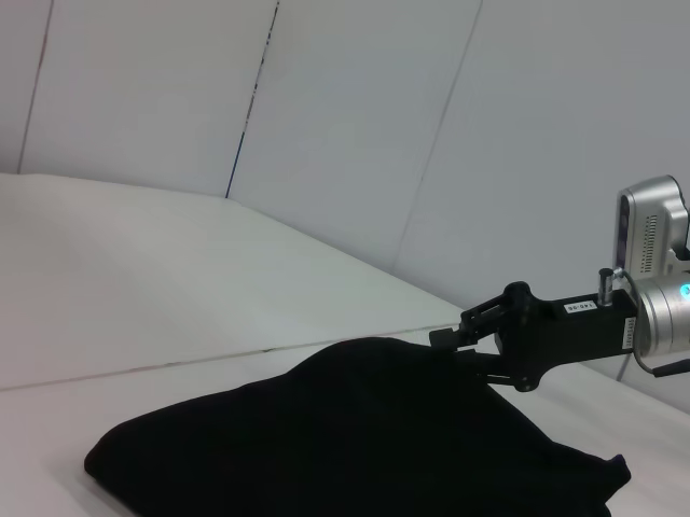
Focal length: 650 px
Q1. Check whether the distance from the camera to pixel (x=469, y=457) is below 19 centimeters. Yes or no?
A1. no

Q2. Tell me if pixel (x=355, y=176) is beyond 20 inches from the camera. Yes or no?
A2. yes

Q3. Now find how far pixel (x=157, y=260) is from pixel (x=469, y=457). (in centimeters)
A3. Straight line: 41.8 centimeters.

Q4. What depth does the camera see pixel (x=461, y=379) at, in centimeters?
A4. Maybe 49.8 centimeters.

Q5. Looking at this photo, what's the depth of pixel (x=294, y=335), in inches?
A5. Estimated at 25.0 inches.

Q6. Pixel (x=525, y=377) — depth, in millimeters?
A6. Roughly 483 millimeters from the viewpoint.

